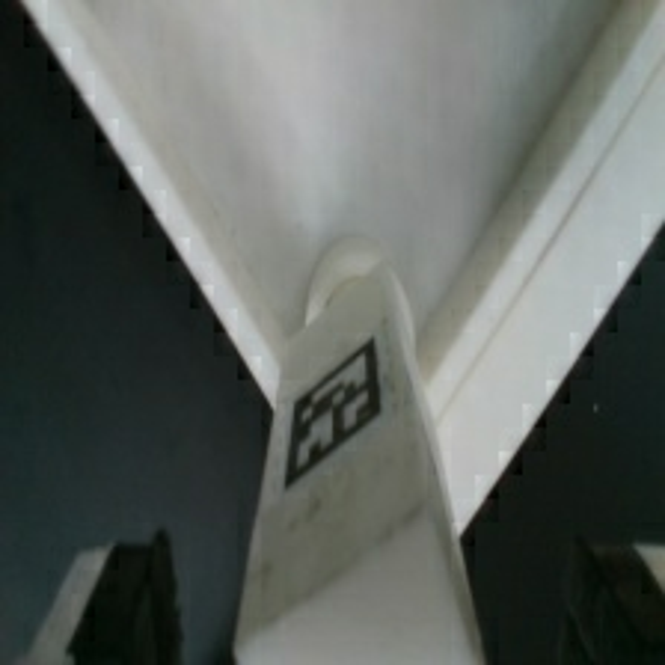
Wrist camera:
Given point column 446, row 244 and point column 310, row 633, return the one farther from the camera.

Point column 446, row 244

How far is point column 633, row 589 from me, looking through this camera?

2.8 inches

Report the depth value at point column 188, row 120.

6.0 inches

How much farther into the scene does point column 523, row 633 lie than point column 357, row 512?

4.5 inches

If I'm looking through this camera, how far away is point column 423, row 426?

3.0 inches

